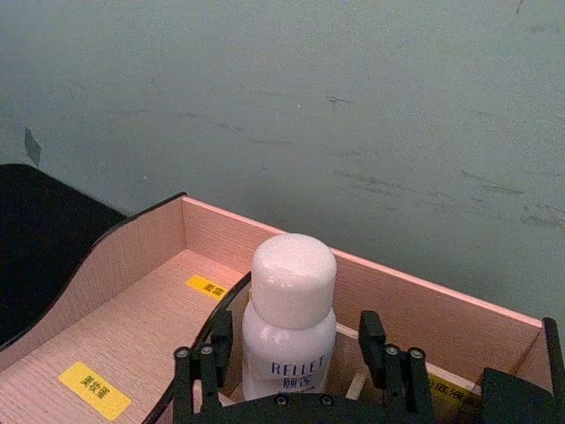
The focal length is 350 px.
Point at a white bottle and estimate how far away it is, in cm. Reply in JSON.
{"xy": [289, 318], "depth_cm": 13.8}
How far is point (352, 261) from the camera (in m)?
0.234
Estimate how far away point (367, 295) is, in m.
0.239
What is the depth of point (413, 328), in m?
0.230
